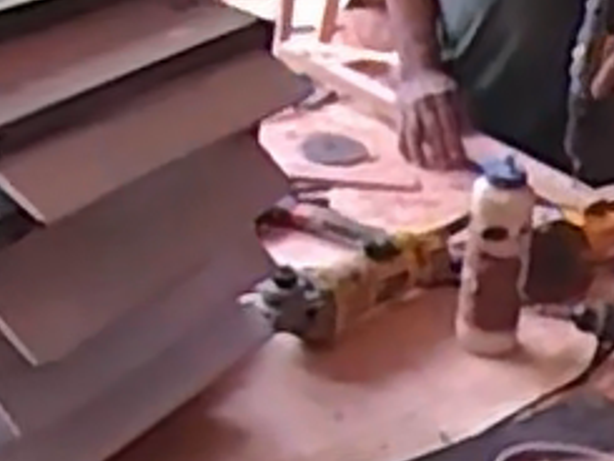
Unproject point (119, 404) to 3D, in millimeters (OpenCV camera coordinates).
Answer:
(-144, 134, 1098)

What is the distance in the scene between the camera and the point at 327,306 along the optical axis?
4.738 feet

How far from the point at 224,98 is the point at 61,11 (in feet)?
0.47

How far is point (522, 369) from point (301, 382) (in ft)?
0.80

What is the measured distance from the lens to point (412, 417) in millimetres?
1376

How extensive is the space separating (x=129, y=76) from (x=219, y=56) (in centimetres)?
12.9

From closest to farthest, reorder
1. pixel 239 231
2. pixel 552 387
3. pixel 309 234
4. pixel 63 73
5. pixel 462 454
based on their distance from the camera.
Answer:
pixel 63 73
pixel 239 231
pixel 462 454
pixel 552 387
pixel 309 234

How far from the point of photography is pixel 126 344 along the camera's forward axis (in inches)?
41.83

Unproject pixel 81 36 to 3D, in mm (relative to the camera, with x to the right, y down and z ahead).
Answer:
(-168, -144, 1054)

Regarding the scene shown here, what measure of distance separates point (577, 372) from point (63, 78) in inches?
27.70

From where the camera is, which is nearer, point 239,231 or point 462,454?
point 239,231

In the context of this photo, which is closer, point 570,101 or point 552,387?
point 552,387

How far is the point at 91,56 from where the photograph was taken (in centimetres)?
104.0

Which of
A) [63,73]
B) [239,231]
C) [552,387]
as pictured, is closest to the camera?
[63,73]

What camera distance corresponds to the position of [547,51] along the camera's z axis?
1.80 meters

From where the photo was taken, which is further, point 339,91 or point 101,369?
point 339,91

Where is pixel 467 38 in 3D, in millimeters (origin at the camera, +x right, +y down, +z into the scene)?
(226, -270, 1999)

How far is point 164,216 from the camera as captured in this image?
109.7 cm

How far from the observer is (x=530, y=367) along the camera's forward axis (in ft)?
4.88

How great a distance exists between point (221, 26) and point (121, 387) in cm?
30.4

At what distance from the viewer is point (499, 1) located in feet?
6.19

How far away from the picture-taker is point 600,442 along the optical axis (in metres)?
1.35

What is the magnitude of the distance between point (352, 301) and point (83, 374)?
491 millimetres
